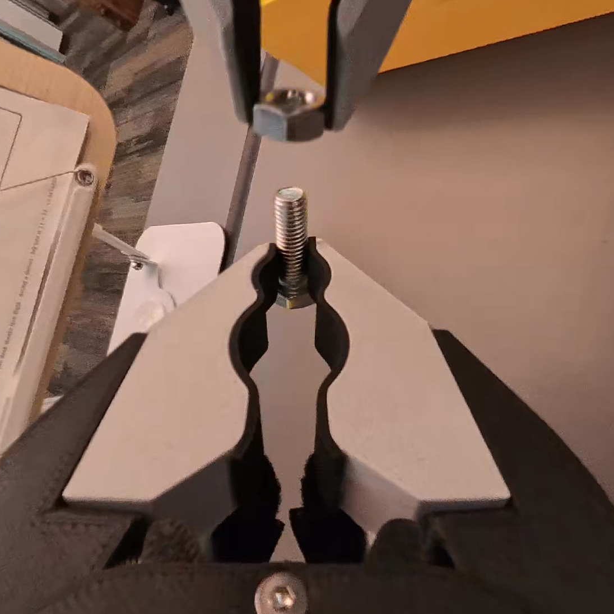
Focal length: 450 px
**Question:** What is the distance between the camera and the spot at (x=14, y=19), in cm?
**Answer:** 321.9 cm

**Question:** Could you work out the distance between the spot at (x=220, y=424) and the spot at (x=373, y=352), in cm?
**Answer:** 3.3 cm

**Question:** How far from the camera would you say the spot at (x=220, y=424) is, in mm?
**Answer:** 76 mm

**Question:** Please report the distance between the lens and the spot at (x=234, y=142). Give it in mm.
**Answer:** 439 mm

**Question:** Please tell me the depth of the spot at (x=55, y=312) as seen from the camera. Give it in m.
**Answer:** 0.294 m

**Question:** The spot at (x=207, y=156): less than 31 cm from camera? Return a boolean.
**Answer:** false

